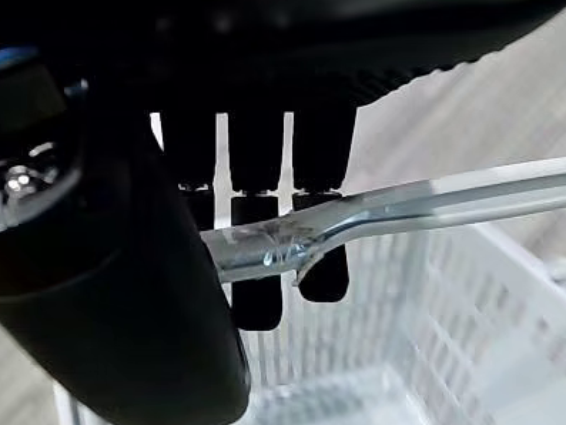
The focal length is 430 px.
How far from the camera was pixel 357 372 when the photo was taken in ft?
1.339

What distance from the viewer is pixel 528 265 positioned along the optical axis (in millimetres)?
275

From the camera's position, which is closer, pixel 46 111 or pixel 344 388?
pixel 46 111

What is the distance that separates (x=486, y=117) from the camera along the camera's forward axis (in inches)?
45.04

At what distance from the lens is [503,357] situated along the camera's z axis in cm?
29.8

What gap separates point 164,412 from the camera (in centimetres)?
7.1

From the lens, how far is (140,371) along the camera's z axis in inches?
2.52

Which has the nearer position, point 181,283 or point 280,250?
point 181,283

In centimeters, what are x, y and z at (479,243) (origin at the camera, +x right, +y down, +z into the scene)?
(12.1, 2.0, 29.0)

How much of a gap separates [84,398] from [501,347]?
0.295 meters

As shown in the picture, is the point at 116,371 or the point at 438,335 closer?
the point at 116,371

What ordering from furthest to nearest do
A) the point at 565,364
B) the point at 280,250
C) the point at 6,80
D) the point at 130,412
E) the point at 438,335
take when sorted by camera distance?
the point at 438,335 > the point at 565,364 > the point at 280,250 > the point at 130,412 > the point at 6,80

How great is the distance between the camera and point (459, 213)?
0.125 meters

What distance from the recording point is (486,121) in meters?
1.133

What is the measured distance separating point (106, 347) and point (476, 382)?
32.9cm

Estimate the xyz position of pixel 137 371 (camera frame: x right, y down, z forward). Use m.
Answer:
(-0.023, 0.025, 0.064)

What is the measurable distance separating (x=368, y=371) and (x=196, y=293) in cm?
38.1

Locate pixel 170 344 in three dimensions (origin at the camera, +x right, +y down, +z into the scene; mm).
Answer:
(-17, 20, 64)

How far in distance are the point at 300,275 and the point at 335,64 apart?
72 mm

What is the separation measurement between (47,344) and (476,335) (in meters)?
0.317

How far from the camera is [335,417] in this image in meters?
0.382

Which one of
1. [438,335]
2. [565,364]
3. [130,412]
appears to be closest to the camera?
[130,412]
